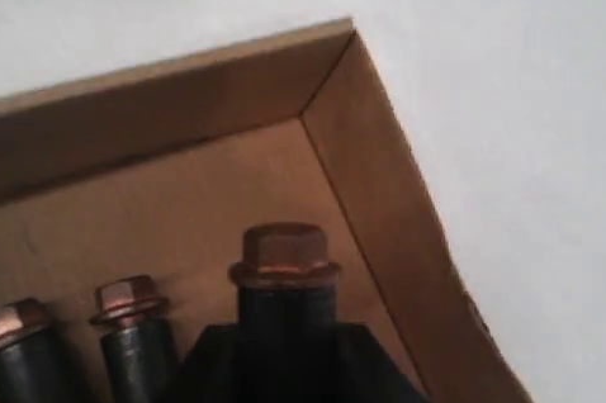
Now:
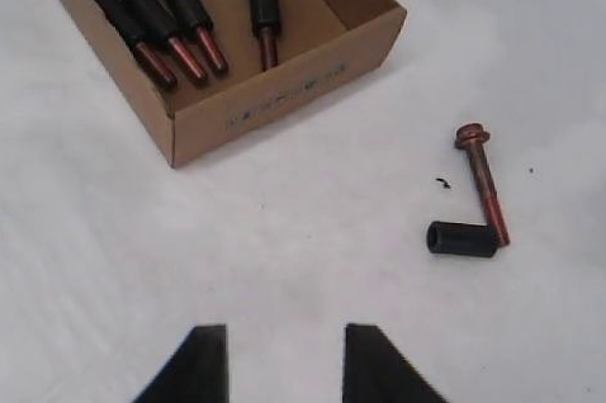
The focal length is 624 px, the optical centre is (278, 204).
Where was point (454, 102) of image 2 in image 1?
out of view
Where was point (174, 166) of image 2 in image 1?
out of view
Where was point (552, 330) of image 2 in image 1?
out of view
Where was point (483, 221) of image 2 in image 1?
out of view
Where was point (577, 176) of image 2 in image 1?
out of view
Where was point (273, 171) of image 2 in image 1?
out of view
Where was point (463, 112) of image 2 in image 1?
out of view
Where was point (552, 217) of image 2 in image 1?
out of view
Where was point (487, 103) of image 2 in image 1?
out of view
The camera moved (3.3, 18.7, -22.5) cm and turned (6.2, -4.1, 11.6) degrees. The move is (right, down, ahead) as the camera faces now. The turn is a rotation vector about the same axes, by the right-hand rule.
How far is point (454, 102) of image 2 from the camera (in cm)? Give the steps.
In image 1: out of view, so can't triangulate
Depth by eye ≈ 38.9 cm
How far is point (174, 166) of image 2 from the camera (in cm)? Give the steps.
In image 1: out of view, so can't triangulate
Depth by eye ≈ 33.5 cm
